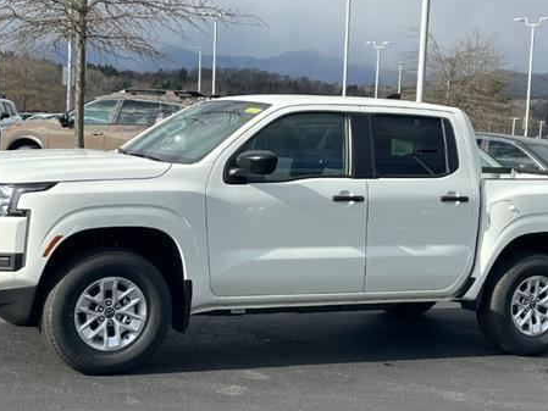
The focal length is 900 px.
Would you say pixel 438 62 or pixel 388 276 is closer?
pixel 388 276

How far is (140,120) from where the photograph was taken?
1808cm

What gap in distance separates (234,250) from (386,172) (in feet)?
4.34

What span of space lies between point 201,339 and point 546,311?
111 inches

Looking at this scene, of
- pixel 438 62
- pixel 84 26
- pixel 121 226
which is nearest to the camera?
pixel 121 226

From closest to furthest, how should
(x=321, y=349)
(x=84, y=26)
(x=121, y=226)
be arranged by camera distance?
(x=121, y=226), (x=321, y=349), (x=84, y=26)

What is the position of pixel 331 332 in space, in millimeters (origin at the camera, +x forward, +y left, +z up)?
(7766, -496, -1099)

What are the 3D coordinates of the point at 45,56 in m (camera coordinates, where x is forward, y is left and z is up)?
(19.95, 4.99, 3.26)

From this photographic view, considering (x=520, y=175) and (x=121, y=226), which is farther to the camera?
(x=520, y=175)

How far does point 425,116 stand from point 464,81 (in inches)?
913

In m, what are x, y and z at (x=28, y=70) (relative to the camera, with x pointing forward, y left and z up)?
(60.39, 16.24, 8.97)

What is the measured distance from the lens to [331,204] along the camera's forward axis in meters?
6.38

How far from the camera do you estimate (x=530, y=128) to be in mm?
59843

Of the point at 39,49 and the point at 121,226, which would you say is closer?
the point at 121,226

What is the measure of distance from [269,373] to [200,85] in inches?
1937

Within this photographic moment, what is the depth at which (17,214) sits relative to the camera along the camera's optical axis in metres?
5.67

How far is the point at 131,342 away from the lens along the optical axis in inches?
238

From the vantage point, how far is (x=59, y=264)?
5952 millimetres

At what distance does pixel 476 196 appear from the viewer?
6896 mm

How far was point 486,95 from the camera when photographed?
1154 inches

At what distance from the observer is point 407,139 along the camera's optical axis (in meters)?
6.84

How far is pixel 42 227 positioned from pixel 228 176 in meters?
1.27

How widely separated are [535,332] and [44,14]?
13.6 metres
